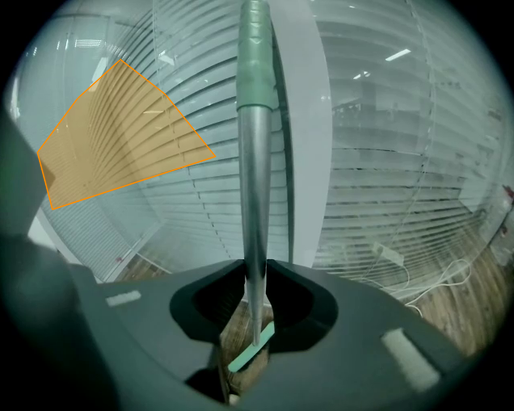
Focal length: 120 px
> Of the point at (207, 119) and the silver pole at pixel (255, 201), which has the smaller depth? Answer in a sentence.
The point at (207, 119) and the silver pole at pixel (255, 201) differ in depth, and the closer of them is the silver pole at pixel (255, 201).
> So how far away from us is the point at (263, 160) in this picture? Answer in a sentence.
In camera coordinates, the point at (263, 160) has a depth of 72mm.
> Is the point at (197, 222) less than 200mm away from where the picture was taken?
nope
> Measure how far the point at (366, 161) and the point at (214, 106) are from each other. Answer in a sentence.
The distance from the point at (366, 161) to the point at (214, 106) is 189mm.
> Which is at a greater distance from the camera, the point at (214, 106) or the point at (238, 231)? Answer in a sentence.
Between the point at (238, 231) and the point at (214, 106), the one that lies farther from the camera is the point at (238, 231).
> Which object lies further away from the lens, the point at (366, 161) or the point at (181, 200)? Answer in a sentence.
Of the point at (366, 161) and the point at (181, 200), the camera is farther from the point at (181, 200).
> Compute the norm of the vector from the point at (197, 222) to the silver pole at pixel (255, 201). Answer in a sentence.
The distance from the point at (197, 222) to the silver pole at pixel (255, 201) is 216mm.
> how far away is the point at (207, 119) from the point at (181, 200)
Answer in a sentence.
As the crow flies, the point at (181, 200) to the point at (207, 119) is 163mm.
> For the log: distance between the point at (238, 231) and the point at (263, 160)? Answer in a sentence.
Taking depth into account, the point at (238, 231) and the point at (263, 160) are 181mm apart.
